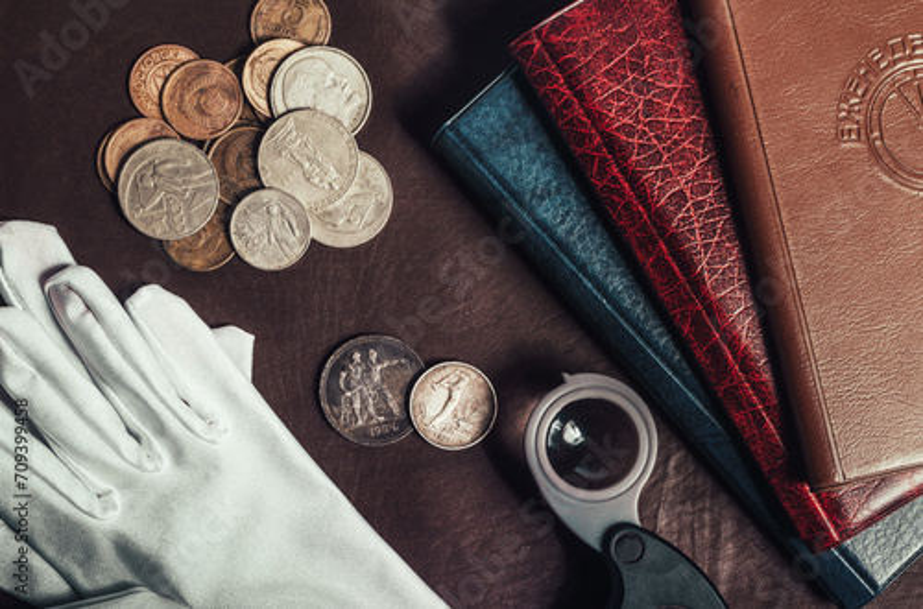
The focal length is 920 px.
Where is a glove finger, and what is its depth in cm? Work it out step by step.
Location: (120, 355)
Edge pixels: (54, 275), (205, 440)
Apparent span = √((205 − 54)² + (440 − 275)²) = 224 px
Actual span ≈ 6.2 cm
Distance from the camera = focal length × actual span / apparent span = 920 × 6.2 / 224 = 25.5 cm
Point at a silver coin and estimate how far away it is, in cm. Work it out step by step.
Location: (370, 390)
Edge pixels: (360, 443), (379, 334)
Apparent span = √((379 − 360)² + (443 − 334)²) = 111 px
Actual span ≈ 3.4 cm
Distance from the camera = focal length × actual span / apparent span = 920 × 3.4 / 111 = 28.2 cm
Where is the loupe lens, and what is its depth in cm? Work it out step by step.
Location: (593, 443)
Edge pixels: (549, 430), (637, 456)
Apparent span = √((637 − 549)² + (456 − 430)²) = 92 px
Actual span ≈ 2.7 cm
Distance from the camera = focal length × actual span / apparent span = 920 × 2.7 / 92 = 27.0 cm
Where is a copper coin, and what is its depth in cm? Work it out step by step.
Location: (264, 71)
Edge pixels: (251, 104), (279, 39)
Apparent span = √((279 − 251)² + (104 − 39)²) = 71 px
Actual span ≈ 2.2 cm
Distance from the camera = focal length × actual span / apparent span = 920 × 2.2 / 71 = 28.5 cm
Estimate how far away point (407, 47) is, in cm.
29.2
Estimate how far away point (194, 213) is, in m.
0.28
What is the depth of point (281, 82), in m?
0.28
